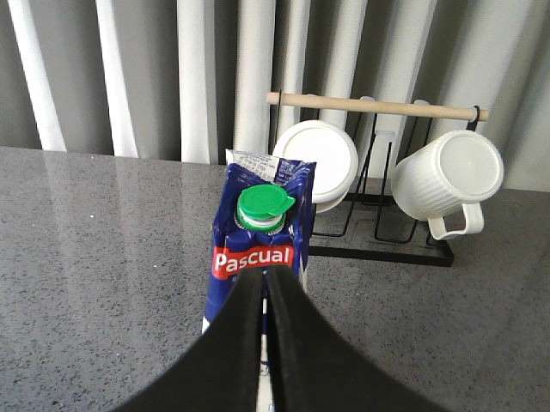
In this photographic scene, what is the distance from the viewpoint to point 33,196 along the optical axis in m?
0.570

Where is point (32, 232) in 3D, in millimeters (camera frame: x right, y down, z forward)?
(-293, 54, 511)

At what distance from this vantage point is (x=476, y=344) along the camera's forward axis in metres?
0.421

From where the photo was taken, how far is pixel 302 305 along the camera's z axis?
0.088 meters

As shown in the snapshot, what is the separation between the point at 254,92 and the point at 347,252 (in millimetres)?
267

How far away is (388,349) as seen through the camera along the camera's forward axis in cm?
41.0

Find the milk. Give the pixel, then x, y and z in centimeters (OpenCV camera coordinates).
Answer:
[262, 233], at (-0.8, 2.8, 25.2)

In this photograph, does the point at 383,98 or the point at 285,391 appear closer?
the point at 285,391

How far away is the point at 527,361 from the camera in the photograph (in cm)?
40.7

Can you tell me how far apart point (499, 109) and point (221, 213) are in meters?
0.557

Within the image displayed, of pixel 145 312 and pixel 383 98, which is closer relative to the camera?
pixel 145 312

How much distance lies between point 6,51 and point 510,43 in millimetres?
702

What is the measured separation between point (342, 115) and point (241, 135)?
0.161 metres

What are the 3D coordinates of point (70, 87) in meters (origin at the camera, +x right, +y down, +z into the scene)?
(-0.304, -0.148, 0.628)

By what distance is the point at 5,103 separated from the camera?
66.7 centimetres

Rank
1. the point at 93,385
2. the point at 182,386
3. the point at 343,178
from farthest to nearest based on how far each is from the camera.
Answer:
the point at 343,178 → the point at 93,385 → the point at 182,386

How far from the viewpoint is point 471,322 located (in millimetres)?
446

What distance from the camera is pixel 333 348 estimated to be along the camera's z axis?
0.238ft
